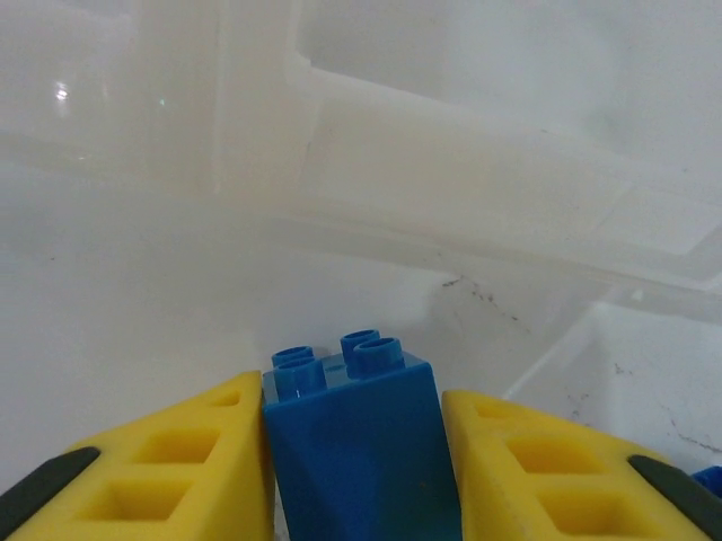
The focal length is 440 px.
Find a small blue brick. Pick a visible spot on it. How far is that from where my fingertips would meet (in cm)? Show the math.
Where the fingertips would meet: at (363, 406), depth ≈ 9.5 cm
Small blue brick: at (354, 425), depth ≈ 7.9 cm
Forward = object depth − fingertip depth = 7.9 − 9.5 = -1.6 cm
Right of the fingertips ≈ -0.2 cm
Down from the fingertips ≈ -0.1 cm
Straight-line distance = √(forward² + right² + down²) = √((-1.6)² + (-0.2)² + (-0.1)²) = 1.6 cm
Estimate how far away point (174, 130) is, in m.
0.107
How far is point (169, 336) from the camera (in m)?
0.104
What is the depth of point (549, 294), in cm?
12.7
